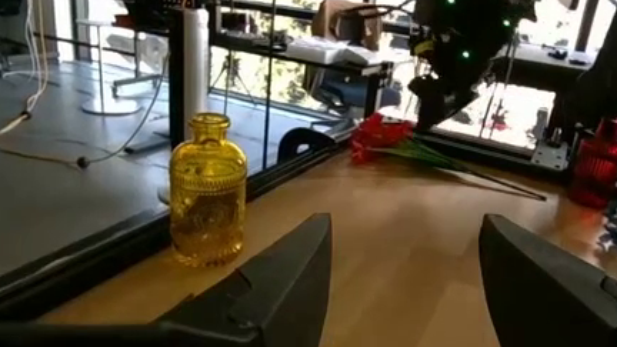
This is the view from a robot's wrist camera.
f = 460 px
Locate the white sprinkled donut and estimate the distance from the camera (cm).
not in the image
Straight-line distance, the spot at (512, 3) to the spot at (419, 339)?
41.4 cm
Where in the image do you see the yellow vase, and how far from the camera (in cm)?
(209, 192), 38.8 cm
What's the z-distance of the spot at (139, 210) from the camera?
228.8 cm
